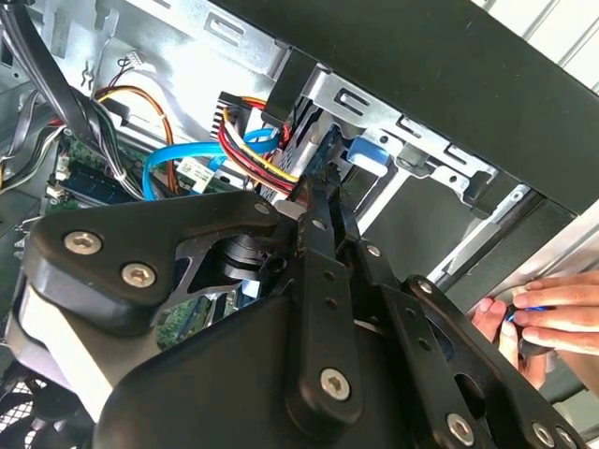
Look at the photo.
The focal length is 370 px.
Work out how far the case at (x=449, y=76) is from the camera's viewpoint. ~11.7 centimeters
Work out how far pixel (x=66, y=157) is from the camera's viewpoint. ~30.1 centimeters
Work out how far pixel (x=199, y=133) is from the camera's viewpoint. ~30.8 centimeters
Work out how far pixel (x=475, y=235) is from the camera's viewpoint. ~16.2 centimeters
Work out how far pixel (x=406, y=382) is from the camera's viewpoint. ~7.5 centimeters
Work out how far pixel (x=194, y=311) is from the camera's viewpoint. ~38.8 centimeters
